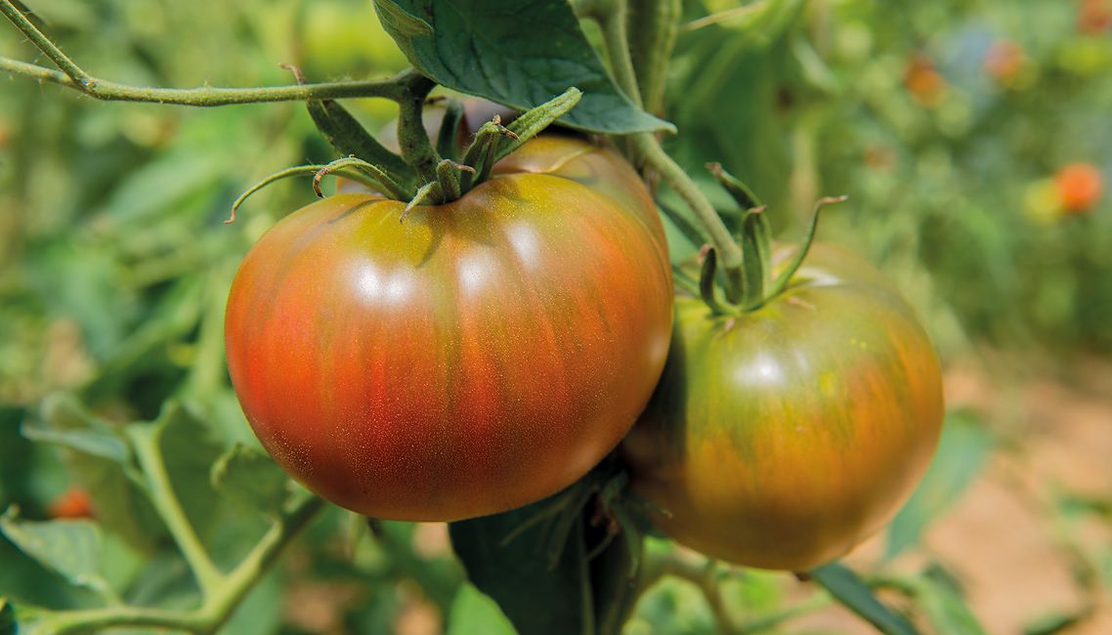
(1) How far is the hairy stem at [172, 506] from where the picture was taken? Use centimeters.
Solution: In this image, the depth of the hairy stem at [172, 506] is roughly 39.2 centimeters.
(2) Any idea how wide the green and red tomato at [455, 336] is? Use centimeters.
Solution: The green and red tomato at [455, 336] measures 8.3 centimeters across.
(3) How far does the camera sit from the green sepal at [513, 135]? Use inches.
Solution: From where the picture was taken, the green sepal at [513, 135] is about 10.5 inches away.
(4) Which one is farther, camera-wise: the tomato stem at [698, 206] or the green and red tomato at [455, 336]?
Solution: Ranking the tomato stem at [698, 206] and the green and red tomato at [455, 336] by depth, the farther comes out as the tomato stem.
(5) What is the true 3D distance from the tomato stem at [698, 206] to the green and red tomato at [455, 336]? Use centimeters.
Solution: The distance separating the tomato stem at [698, 206] and the green and red tomato at [455, 336] is roughly 7.6 centimeters.
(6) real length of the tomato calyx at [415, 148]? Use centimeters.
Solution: At full length, the tomato calyx at [415, 148] measures close to 7.0 centimeters.
